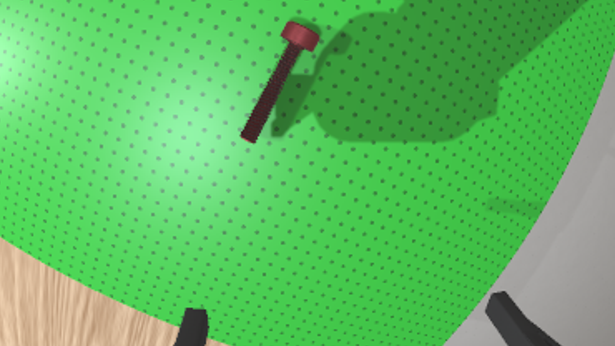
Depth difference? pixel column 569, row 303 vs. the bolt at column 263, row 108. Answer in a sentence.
The distance from the camera to pixel column 569, row 303 exceeds that to the bolt at column 263, row 108 by 155.1 cm.
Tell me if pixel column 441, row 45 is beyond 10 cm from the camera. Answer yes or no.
Yes
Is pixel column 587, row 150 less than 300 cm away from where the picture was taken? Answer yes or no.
Yes
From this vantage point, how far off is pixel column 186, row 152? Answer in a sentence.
The camera's distance to pixel column 186, row 152 comes out to 19.3 cm.
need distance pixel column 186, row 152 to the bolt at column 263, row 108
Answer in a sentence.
Measured point to point, pixel column 186, row 152 and the bolt at column 263, row 108 are 5.3 cm apart.
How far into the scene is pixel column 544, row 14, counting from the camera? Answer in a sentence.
Measured from the camera, pixel column 544, row 14 is 19.1 cm away.
